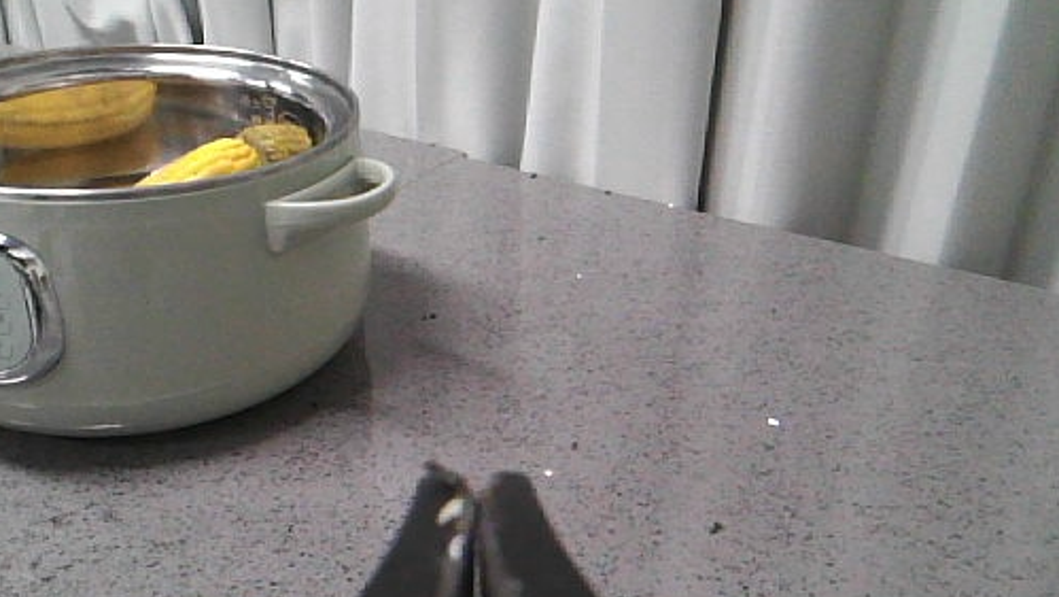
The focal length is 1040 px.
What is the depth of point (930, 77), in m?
0.69
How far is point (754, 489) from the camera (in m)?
0.48
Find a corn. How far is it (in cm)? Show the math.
Location: (71, 115)
Endpoints: (60, 88), (69, 144)
Apparent span = sqrt((69 - 60)^2 + (144 - 88)^2) = 57 px
Real span ≈ 3.2 cm
Distance from the camera = focal length * real span / apparent span = 1040 * 3.2 / 57 = 58.4 cm
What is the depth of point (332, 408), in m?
0.53
